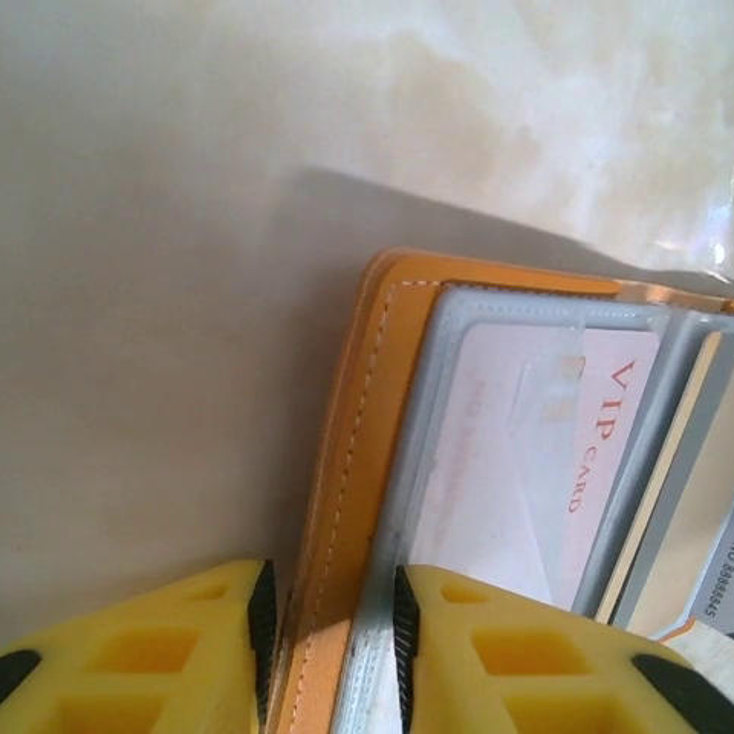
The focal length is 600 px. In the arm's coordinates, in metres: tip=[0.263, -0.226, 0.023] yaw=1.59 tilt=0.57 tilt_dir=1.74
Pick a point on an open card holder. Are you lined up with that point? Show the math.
Open card holder: pixel (341, 459)
Where the gripper would land: (336, 591)
Gap right in the image ≈ -0.001 m
Gap up in the image ≈ 0.025 m
Image right, in the arm's axes = (cos(yaw), sin(yaw)) = (cos(1.59), sin(1.59)) = (-0.019, 1.000)
Image up, in the arm's axes = (-sin(yaw), cos(yaw)) = (-1.000, -0.019)
Move = gap right × image right + gap up × image up = -0.001 × (-0.019, 1.000) + 0.025 × (-1.000, -0.019) = (-0.025, -0.001) m
New position = tip + move = (0.263, -0.226) + (-0.025, -0.001) = (0.238, -0.227) m
Length of the move = √((-0.025)² + (-0.001)²) = 0.025 m
Lined up (within 0.02 m)? 0.025 ≥ 0.02, so no
